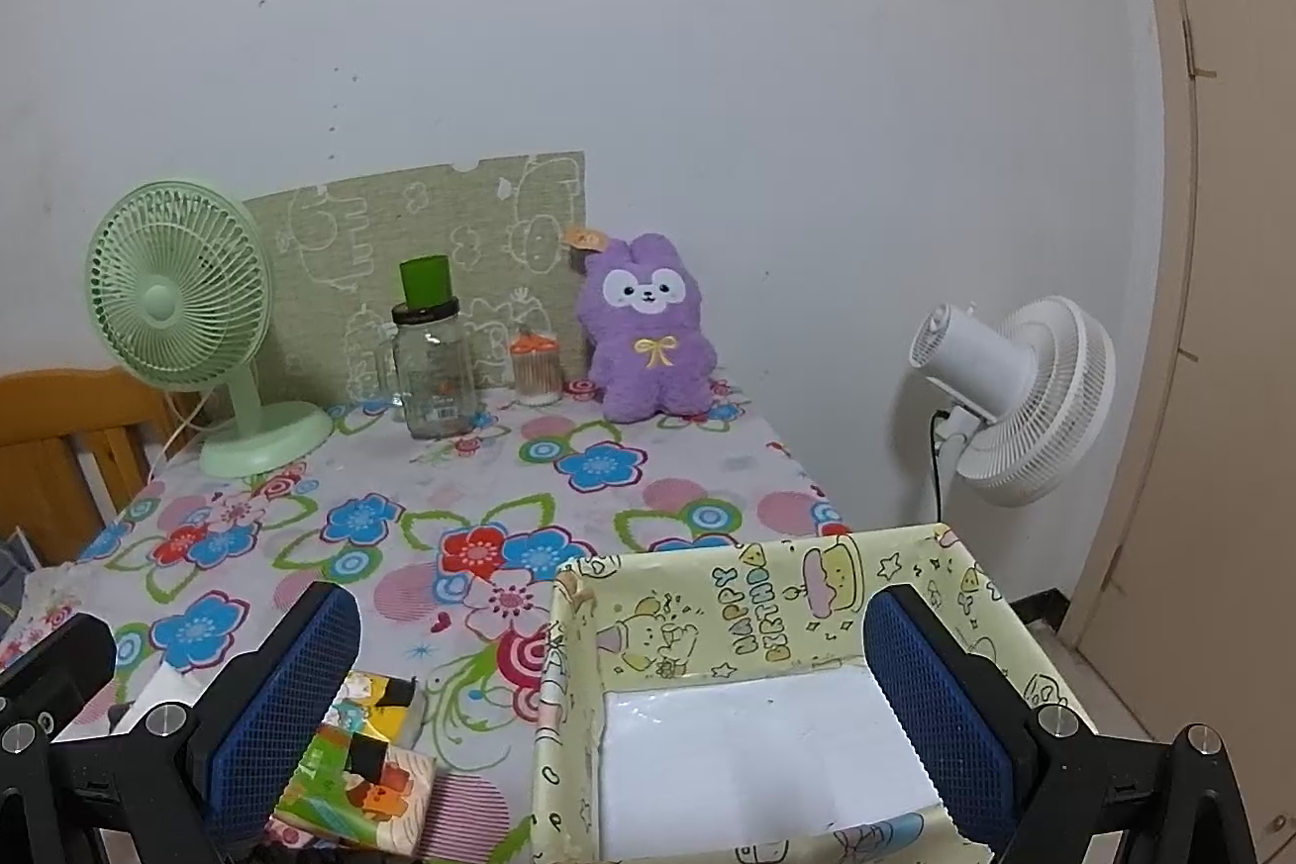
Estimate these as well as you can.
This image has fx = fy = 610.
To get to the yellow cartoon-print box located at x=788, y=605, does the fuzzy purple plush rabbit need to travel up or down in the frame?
down

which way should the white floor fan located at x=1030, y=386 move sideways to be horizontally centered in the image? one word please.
left

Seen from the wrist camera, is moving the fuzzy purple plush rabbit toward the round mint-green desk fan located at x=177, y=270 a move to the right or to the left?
left

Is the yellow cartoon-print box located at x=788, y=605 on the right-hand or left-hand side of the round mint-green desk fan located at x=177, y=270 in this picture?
right

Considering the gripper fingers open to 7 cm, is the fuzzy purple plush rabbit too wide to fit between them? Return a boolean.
true

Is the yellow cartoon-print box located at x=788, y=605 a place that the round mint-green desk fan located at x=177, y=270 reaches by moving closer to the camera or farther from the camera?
closer

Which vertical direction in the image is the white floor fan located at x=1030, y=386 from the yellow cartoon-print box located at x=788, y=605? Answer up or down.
up

